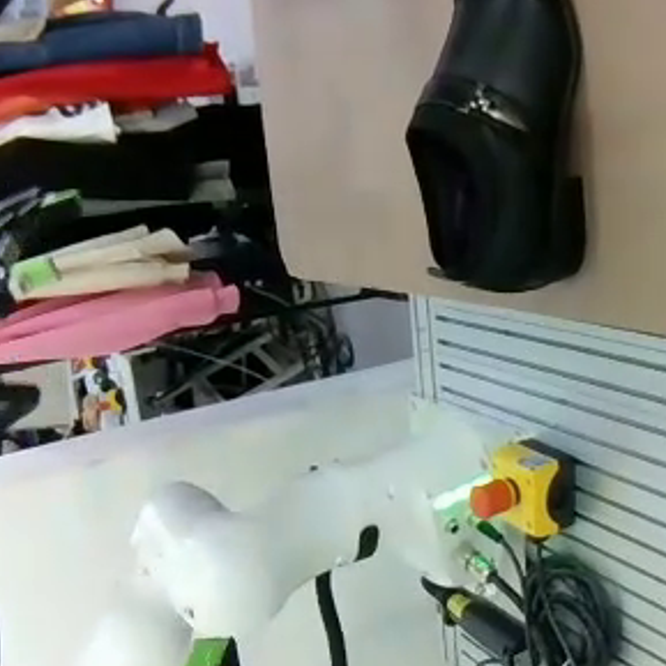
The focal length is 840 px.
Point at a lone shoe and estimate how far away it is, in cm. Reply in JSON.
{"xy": [498, 95], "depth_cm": 50.7}
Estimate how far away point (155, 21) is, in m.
1.652
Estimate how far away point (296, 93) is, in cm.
88.6
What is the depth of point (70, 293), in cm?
169.8
